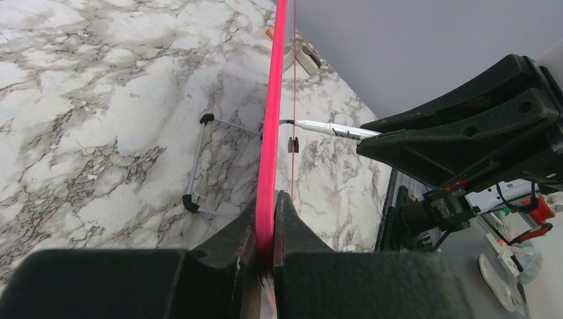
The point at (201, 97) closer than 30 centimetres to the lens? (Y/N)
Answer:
N
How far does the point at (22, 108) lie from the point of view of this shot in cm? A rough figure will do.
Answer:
Roughly 29 centimetres
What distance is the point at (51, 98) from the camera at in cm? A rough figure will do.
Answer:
Roughly 31 centimetres
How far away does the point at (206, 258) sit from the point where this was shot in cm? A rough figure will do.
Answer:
Roughly 7 centimetres
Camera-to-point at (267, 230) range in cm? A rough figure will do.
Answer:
Roughly 10 centimetres
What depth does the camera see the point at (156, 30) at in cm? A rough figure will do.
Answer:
Roughly 45 centimetres
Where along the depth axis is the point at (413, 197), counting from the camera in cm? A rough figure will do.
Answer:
Roughly 70 centimetres
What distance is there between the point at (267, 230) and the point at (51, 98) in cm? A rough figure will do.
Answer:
Roughly 34 centimetres
